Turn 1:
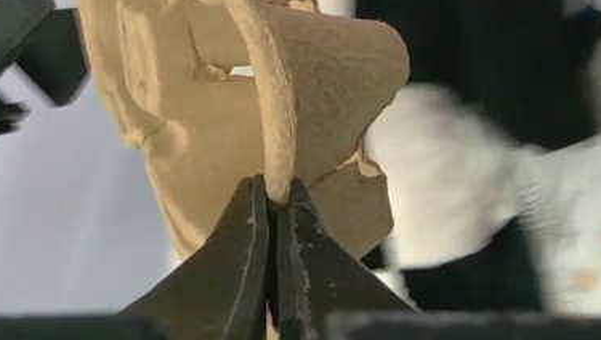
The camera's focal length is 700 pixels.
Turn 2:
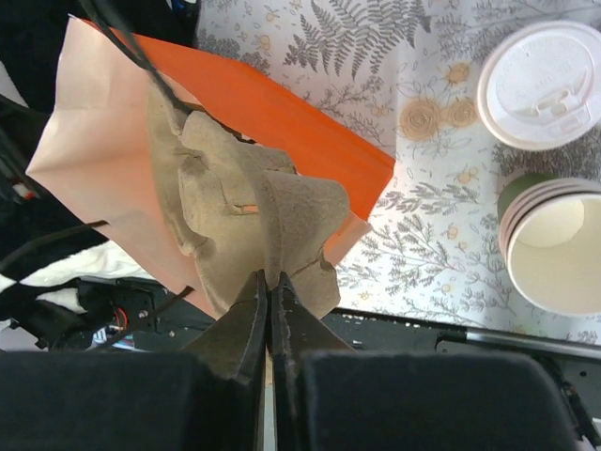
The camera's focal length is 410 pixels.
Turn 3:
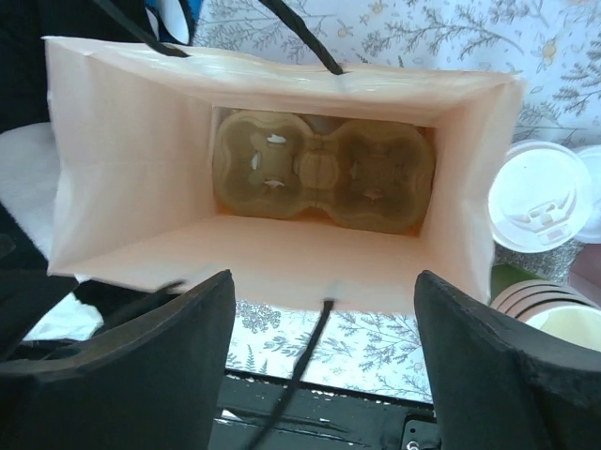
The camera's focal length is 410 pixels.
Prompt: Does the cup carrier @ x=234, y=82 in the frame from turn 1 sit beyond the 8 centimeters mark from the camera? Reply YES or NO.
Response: YES.

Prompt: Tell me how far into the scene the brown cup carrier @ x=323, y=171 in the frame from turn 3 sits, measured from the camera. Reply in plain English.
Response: The estimated depth of the brown cup carrier @ x=323, y=171 in the frame from turn 3 from the camera is 39.4 centimeters.

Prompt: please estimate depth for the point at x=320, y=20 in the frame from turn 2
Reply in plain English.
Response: Seen from the camera, the point at x=320, y=20 in the frame from turn 2 lies at a depth of 44.1 centimeters.

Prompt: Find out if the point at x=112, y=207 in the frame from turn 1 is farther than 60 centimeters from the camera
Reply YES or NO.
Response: YES.

